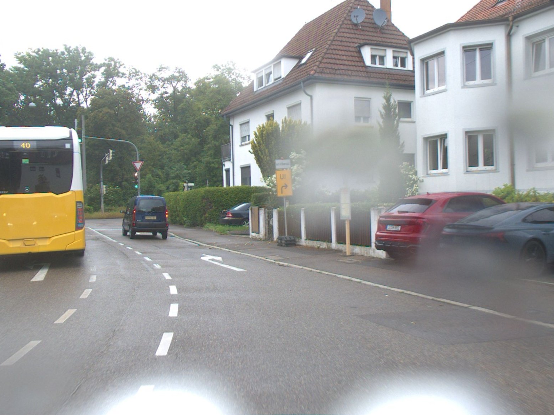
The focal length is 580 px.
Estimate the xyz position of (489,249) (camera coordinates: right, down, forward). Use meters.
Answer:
(4.06, 0.76, 10.98)

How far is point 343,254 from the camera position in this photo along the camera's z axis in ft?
54.2

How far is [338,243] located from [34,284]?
9213mm

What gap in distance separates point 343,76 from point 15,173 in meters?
20.7

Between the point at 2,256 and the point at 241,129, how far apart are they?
26286 mm

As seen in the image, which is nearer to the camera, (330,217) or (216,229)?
(330,217)

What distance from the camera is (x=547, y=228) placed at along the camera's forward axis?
1140cm

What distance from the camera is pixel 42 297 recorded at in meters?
9.85

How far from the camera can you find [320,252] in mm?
17422

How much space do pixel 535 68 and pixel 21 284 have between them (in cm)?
1802

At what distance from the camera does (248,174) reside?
3900cm

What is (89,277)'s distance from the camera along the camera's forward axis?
1251cm

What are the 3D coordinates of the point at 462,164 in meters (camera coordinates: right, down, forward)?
(6.99, -1.56, 21.69)

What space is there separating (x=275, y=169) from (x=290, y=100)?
1400 centimetres

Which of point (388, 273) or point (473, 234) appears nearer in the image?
point (473, 234)

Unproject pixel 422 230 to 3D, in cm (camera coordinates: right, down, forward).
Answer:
(332, 49, 1313)

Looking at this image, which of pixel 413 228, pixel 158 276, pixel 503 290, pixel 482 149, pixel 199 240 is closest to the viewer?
pixel 503 290

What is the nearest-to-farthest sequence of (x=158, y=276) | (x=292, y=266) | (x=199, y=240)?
1. (x=158, y=276)
2. (x=292, y=266)
3. (x=199, y=240)

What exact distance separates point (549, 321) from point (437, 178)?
51.1ft

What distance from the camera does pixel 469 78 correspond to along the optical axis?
26.2 meters

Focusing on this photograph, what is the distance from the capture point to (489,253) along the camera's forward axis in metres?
11.0

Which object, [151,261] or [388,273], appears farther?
[151,261]

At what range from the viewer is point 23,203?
1375 centimetres
